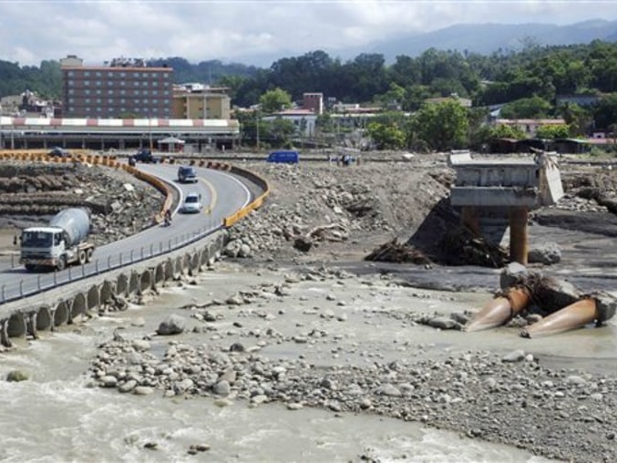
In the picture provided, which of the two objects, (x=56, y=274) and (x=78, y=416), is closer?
(x=78, y=416)

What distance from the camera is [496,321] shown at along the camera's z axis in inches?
1707

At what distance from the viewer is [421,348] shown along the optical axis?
38.1 meters

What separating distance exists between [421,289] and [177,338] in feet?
61.8

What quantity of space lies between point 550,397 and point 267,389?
8929 mm

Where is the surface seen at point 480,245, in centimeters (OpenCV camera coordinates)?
(1128, 93, 6427)

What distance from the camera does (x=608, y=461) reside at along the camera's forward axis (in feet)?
84.0

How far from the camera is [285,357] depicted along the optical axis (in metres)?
36.0

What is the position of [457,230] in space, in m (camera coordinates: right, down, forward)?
(10.08, -0.09, 66.13)

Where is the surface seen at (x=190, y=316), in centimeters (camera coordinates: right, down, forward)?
(-526, 381, 4375)

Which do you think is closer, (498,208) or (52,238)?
(52,238)

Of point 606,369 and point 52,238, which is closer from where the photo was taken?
point 606,369

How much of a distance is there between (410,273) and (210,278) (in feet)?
39.4

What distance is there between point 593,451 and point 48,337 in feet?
71.4

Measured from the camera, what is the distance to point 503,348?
1522 inches

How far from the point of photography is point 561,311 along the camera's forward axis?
43.7 m

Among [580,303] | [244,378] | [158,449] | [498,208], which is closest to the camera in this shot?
[158,449]

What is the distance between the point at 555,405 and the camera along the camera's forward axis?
30.0 m

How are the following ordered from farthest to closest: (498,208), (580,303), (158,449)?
(498,208)
(580,303)
(158,449)

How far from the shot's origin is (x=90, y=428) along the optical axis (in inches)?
1103

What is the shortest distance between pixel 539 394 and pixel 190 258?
92.1 ft

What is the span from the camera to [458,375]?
3294 cm

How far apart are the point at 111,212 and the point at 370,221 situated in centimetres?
2120
